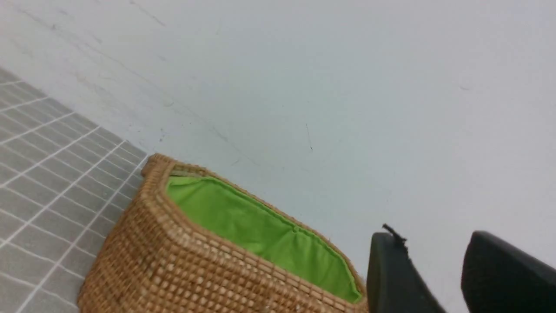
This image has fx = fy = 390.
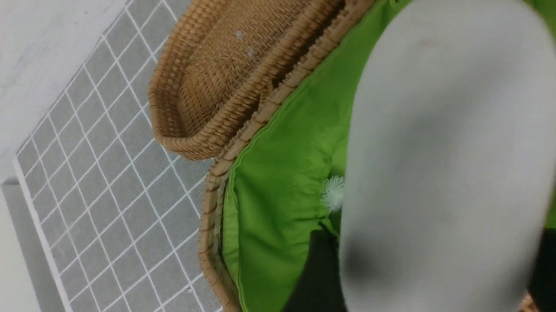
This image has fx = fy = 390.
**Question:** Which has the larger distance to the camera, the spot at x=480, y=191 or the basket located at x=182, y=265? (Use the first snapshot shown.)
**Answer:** Given the spot at x=480, y=191 and the basket located at x=182, y=265, the farther one from the lens is the spot at x=480, y=191.

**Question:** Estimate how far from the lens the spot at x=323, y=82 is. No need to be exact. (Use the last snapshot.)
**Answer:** In camera coordinates, the spot at x=323, y=82 has a depth of 9 in.

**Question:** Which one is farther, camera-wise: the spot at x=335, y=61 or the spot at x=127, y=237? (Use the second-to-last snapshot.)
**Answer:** When the spot at x=335, y=61 and the spot at x=127, y=237 are compared by camera distance, the farther is the spot at x=335, y=61.

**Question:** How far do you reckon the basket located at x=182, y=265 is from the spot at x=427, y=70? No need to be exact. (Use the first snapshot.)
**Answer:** The spot at x=427, y=70 lies at a distance from the basket located at x=182, y=265 of about 20 in.

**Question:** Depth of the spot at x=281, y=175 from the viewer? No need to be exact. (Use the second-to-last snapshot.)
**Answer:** In camera coordinates, the spot at x=281, y=175 has a depth of 28 in.

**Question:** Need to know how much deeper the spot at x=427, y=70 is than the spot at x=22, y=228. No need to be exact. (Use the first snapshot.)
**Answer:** The offset in depth of the spot at x=427, y=70 relative to the spot at x=22, y=228 is 10 in.

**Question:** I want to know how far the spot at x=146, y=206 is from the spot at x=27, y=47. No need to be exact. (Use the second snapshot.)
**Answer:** The distance from the spot at x=146, y=206 to the spot at x=27, y=47 is 9 in.

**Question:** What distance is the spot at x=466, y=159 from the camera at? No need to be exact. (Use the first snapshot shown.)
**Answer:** From the lens, the spot at x=466, y=159 is about 27 in away.

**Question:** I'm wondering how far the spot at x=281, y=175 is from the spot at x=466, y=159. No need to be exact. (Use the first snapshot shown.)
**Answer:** The direct distance between the spot at x=466, y=159 and the spot at x=281, y=175 works out to 13 in.

